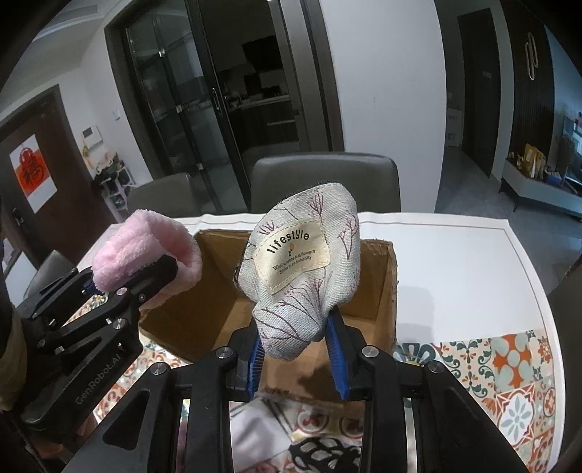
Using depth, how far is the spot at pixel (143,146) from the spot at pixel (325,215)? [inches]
Straight line: 77.2 inches.

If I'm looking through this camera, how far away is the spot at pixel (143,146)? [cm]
Somewhere near 138.4 centimetres.

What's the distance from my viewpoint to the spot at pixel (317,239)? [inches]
The depth is 4.5 inches.

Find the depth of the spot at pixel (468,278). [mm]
It's 297 millimetres away.

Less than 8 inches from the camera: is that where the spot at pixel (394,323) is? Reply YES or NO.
YES

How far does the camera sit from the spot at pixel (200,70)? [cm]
Around 99.6 centimetres.

